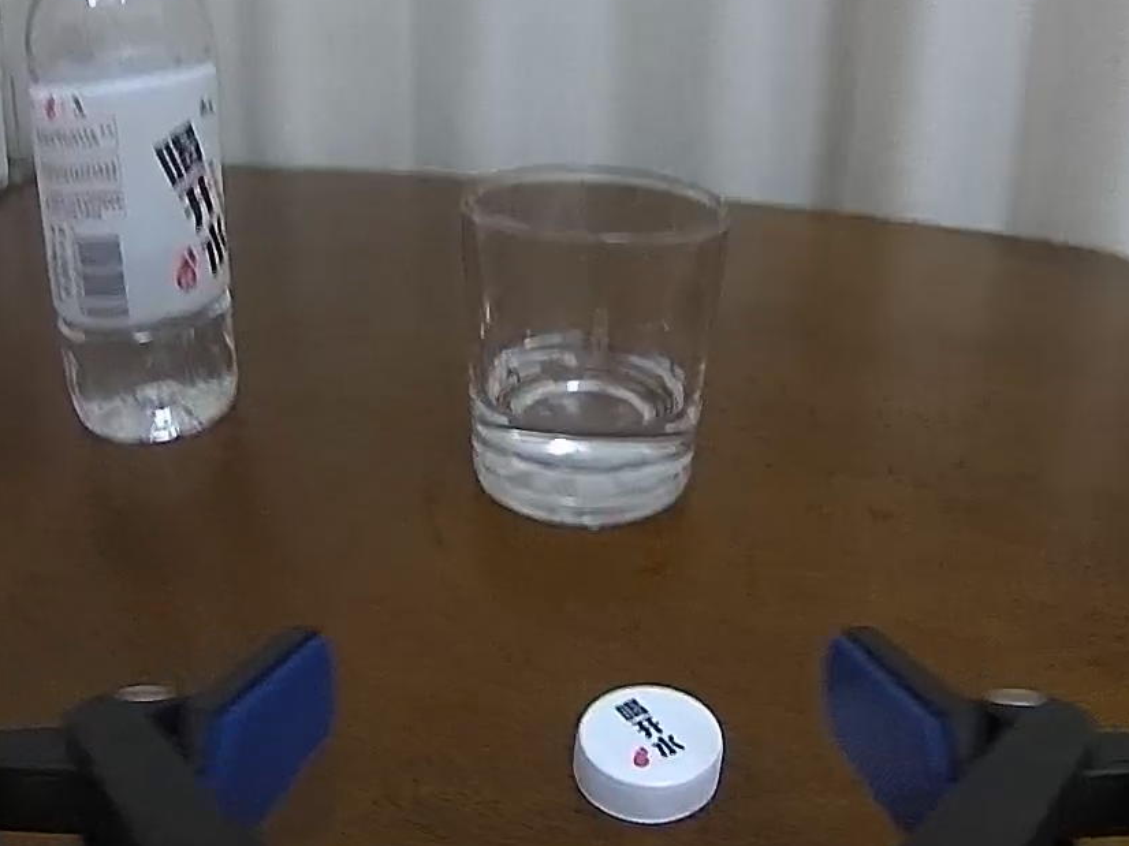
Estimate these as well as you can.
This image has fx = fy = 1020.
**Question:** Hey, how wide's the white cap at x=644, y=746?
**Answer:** 1.1 inches

